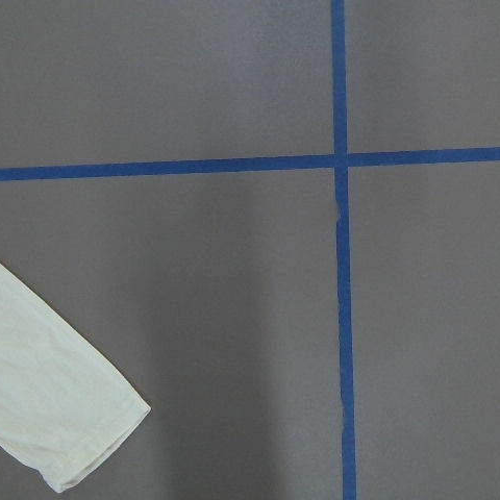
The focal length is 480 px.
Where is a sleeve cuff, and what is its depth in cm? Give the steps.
Position in the image: (101, 439)
Edge pixels: (90, 434), (107, 457)
Size in the image = sqrt((107 - 90)^2 + (457 - 434)^2) = 29 px
Real size: about 2.2 cm
Depth = focal length * real size / size in the image = 480 * 2.2 / 29 = 36.4 cm
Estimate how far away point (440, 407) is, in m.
0.356
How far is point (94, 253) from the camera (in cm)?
37.4
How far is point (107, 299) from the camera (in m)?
0.373
